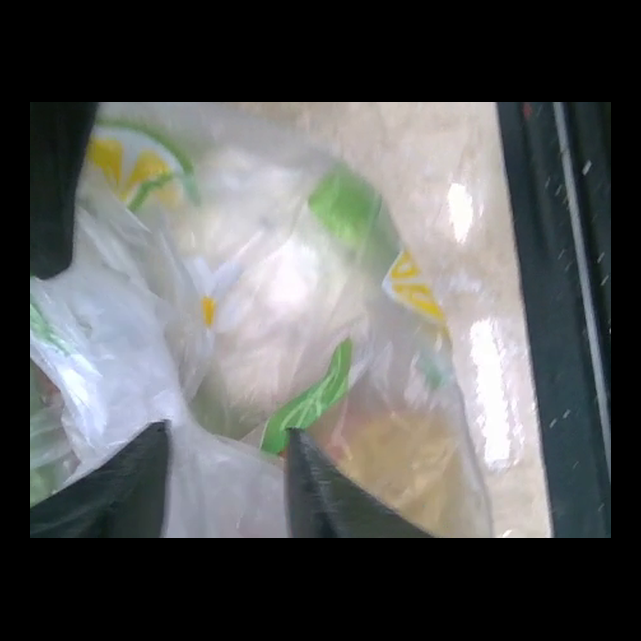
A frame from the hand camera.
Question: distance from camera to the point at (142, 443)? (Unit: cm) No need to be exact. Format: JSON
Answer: {"estimate_cm": 12}

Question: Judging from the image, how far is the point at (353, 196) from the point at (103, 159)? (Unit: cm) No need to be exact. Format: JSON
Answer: {"estimate_cm": 10}

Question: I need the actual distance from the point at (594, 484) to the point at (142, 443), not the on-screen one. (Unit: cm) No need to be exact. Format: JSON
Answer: {"estimate_cm": 24}

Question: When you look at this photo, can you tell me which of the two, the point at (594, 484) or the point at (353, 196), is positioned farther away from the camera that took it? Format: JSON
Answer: {"estimate": "point at (594, 484)"}

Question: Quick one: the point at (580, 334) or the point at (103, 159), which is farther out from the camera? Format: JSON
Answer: {"estimate": "point at (580, 334)"}

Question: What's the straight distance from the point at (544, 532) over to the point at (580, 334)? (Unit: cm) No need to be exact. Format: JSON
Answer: {"estimate_cm": 10}

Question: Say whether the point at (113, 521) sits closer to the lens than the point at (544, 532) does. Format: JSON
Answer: {"estimate": true}

